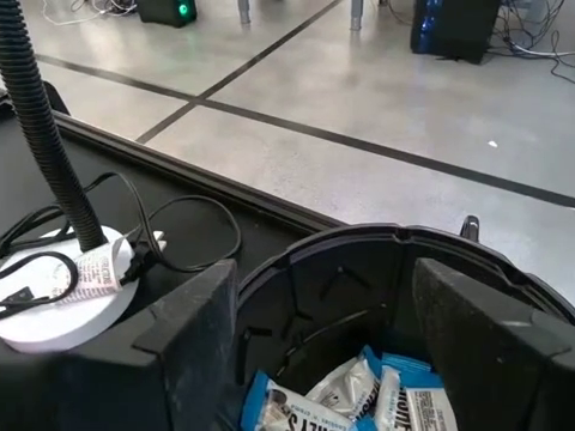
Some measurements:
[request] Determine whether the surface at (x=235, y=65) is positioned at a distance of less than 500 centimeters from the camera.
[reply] yep
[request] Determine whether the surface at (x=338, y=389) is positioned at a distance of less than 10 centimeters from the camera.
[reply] nope
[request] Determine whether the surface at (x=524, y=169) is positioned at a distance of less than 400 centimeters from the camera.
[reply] yep
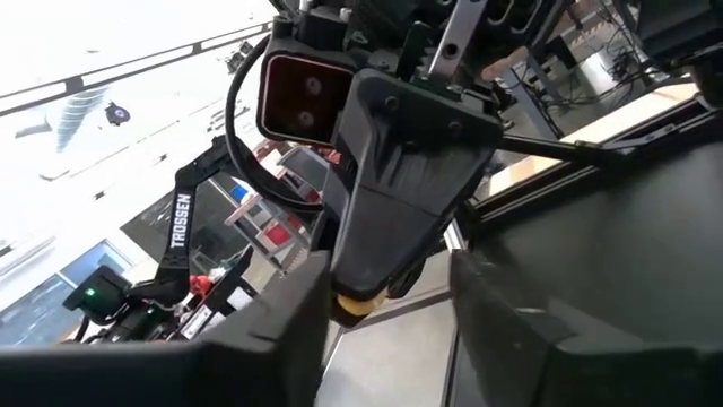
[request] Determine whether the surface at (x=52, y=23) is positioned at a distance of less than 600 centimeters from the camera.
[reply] yep
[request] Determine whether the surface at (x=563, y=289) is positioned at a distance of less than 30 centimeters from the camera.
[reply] nope
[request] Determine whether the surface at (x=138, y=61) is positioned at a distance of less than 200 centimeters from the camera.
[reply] nope
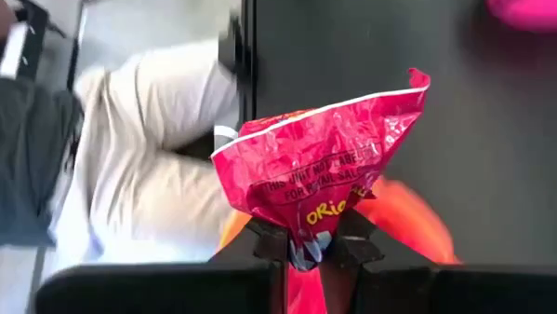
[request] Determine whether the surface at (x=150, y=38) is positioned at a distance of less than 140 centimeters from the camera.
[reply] nope
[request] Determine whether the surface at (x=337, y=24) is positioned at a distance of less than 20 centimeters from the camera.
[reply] nope
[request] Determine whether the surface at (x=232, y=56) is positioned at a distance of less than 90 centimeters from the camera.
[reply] yep
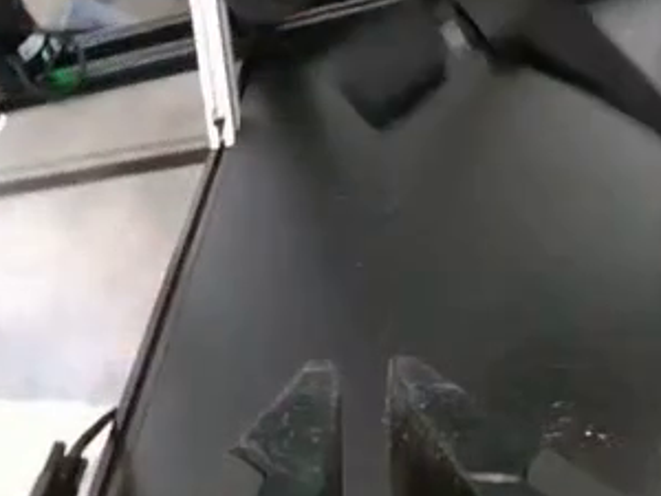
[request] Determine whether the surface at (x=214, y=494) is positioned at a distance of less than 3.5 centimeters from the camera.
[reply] nope
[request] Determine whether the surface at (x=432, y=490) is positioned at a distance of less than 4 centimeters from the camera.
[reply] nope
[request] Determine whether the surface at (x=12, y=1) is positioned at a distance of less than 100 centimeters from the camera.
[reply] yep
